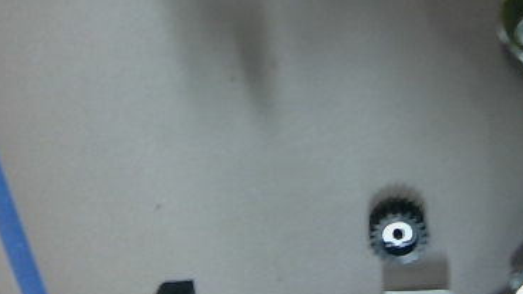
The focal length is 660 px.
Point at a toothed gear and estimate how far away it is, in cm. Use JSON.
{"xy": [397, 220], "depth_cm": 23.5}
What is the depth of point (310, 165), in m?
0.235
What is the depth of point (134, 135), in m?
0.231
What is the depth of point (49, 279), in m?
0.247
